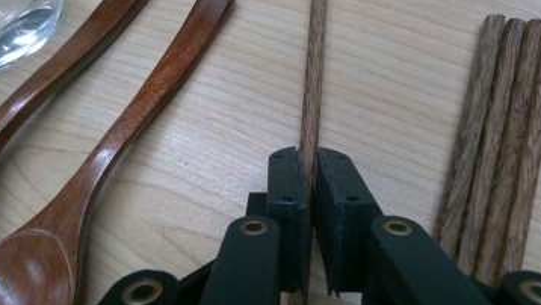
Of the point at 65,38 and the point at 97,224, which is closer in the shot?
the point at 97,224

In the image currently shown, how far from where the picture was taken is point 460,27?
0.14m

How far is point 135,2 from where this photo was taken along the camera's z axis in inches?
5.75

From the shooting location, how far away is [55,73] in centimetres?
12.7

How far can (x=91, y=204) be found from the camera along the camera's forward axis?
106mm

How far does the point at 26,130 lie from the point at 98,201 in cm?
4.4

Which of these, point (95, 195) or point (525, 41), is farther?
point (525, 41)

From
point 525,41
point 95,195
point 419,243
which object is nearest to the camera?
point 419,243

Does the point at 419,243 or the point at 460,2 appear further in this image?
the point at 460,2

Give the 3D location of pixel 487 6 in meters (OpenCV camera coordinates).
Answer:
(0.099, -0.067, 0.146)

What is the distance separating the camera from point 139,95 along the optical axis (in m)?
0.12

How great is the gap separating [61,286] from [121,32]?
10.5cm

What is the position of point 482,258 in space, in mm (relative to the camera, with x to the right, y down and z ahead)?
(66, 33, 100)

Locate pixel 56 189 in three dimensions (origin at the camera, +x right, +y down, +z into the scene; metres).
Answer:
(-0.076, 0.013, 0.118)

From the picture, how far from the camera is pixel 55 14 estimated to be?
0.482 ft

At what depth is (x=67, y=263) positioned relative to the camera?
9.7 cm

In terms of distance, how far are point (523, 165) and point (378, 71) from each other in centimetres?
6.2

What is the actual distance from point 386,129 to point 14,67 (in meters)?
0.15

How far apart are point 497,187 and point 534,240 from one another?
0.068 ft

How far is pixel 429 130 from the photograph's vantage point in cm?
12.2

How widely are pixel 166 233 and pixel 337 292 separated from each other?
0.06 meters

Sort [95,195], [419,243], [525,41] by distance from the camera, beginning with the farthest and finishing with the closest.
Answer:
[525,41] → [95,195] → [419,243]

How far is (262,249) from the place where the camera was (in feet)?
0.20
